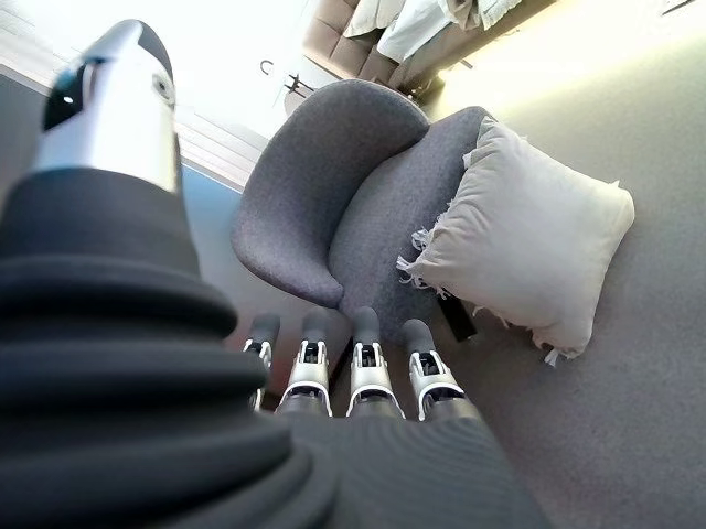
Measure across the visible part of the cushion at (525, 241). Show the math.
Real size ≈ 33.5 cm
Edge pixels: (489, 309), (566, 166)
Apparent size = √((566 − 489)² + (309 − 166)²) = 162 px
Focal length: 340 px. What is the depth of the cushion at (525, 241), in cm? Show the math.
Distance = focal length × real size ÷ apparent size = 340 × 33.5 ÷ 162 = 70.3 cm
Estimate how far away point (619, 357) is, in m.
0.67
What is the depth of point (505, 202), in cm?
70.3
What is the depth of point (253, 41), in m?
2.08
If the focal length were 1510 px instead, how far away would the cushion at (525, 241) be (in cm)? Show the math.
Distance = focal length × real size ÷ apparent size = 1510 × 33.5 ÷ 162 = 312.3 cm
